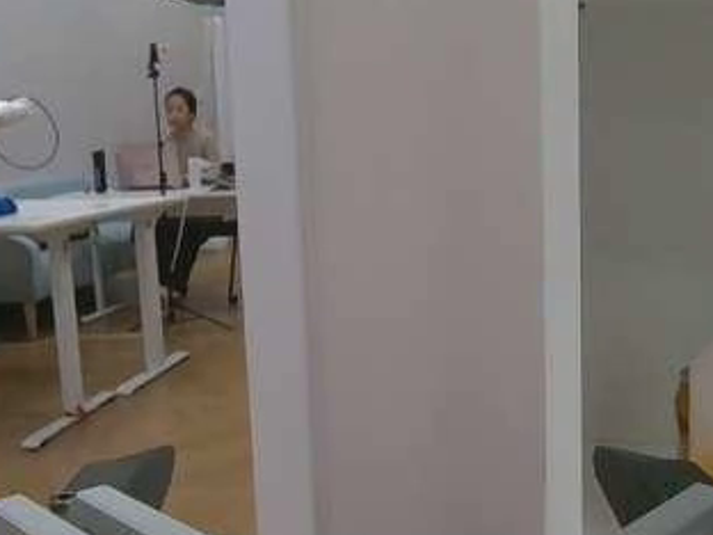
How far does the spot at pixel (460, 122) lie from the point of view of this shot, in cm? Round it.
69 centimetres
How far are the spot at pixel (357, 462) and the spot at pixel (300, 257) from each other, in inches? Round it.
7 inches
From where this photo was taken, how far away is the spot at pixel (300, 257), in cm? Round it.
73 centimetres
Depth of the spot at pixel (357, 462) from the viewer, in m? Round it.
0.76 metres
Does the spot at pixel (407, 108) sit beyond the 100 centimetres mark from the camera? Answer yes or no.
No
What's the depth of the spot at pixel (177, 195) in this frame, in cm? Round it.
400 centimetres
